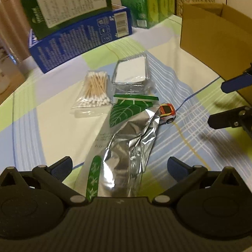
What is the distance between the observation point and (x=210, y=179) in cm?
8.1

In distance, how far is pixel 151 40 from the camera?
347 mm

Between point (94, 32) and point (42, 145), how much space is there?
0.296 m

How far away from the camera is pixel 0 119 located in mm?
264

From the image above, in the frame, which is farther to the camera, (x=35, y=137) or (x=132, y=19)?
(x=132, y=19)

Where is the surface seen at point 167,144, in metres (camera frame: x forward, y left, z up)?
(0.207, -0.061, -0.027)

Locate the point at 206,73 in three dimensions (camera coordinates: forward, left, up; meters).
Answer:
(0.272, -0.179, 0.116)

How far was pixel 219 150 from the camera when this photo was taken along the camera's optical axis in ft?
0.629

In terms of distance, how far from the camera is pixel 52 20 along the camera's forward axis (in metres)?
0.228

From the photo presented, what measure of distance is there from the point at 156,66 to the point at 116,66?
8.9 centimetres

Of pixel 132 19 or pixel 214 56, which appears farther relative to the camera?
pixel 132 19

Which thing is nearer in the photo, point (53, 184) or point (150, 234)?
point (150, 234)

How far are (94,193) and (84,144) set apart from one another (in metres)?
0.086

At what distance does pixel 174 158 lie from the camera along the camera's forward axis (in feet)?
0.425

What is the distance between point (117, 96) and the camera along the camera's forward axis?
0.232 meters

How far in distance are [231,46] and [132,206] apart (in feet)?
0.993

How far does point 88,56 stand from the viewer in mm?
330

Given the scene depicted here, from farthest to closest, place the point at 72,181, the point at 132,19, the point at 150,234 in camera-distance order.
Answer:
1. the point at 132,19
2. the point at 72,181
3. the point at 150,234

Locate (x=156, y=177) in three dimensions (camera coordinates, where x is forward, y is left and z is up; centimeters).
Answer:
(18.6, -4.2, -6.9)

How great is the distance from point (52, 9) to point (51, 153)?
30.1 centimetres

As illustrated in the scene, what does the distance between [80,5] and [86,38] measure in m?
0.095

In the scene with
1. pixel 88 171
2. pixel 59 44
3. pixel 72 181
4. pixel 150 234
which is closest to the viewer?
pixel 150 234

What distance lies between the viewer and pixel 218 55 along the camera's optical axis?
9.15 inches
